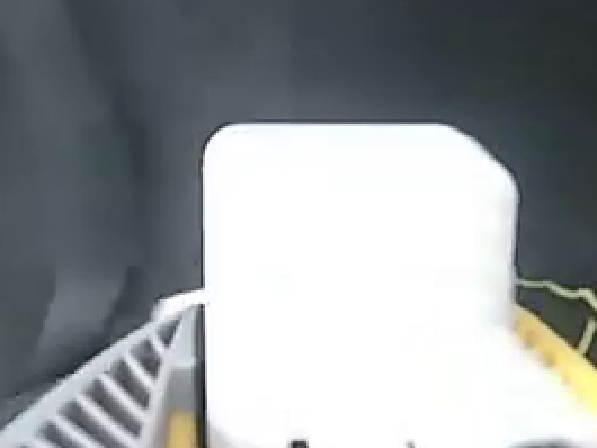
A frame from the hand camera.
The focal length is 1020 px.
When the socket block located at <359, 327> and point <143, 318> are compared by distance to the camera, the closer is the socket block located at <359, 327>.
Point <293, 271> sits 114 mm from the camera.
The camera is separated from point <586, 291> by 182 mm.
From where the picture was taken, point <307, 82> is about 196 mm away.
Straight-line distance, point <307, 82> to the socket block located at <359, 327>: 90 mm.
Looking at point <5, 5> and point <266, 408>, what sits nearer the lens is point <266, 408>.
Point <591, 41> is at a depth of 181 mm.
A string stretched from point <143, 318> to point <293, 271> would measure 98 mm.
